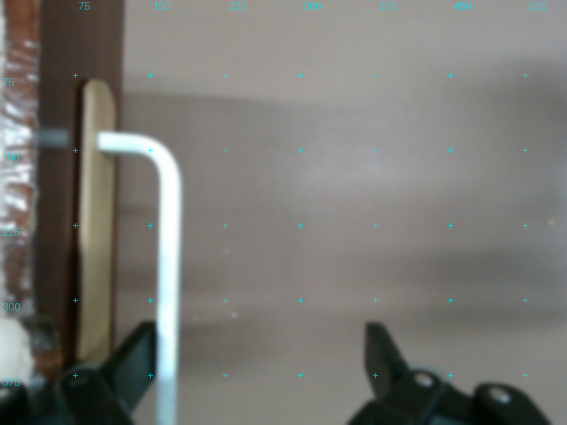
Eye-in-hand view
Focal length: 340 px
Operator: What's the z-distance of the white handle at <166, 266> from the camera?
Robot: About 13.3 cm
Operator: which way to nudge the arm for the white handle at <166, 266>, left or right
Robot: Left
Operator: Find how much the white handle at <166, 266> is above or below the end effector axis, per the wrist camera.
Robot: 4.5 cm up
